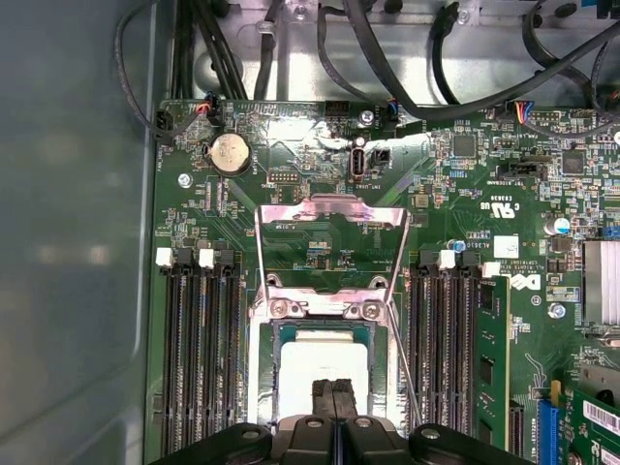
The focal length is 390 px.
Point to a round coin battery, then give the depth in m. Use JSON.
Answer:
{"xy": [232, 153], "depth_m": 0.196}

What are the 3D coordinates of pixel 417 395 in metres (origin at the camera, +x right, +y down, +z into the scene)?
(0.055, 0.081, 0.195)

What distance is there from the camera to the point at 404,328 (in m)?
0.196

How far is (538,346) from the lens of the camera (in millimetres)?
198

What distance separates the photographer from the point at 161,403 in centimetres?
19.4

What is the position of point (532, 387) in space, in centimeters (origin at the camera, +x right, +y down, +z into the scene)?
(11.6, 7.8, 19.7)

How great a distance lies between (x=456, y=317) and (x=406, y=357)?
0.033 meters

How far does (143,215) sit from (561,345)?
22.6cm

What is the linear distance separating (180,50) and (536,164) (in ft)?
0.667

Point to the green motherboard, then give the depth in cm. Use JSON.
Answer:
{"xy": [465, 194], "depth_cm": 20.2}

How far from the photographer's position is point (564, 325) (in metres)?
0.198

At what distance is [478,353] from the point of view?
190 millimetres

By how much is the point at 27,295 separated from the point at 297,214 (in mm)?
93

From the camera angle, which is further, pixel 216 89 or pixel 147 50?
pixel 216 89

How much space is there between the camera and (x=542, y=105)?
21.5 centimetres

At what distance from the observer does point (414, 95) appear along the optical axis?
0.713 ft

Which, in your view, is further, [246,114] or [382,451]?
[246,114]

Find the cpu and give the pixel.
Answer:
[325, 373]

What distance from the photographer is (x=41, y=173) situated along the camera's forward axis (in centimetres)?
11.8

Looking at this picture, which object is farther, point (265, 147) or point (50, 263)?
point (265, 147)
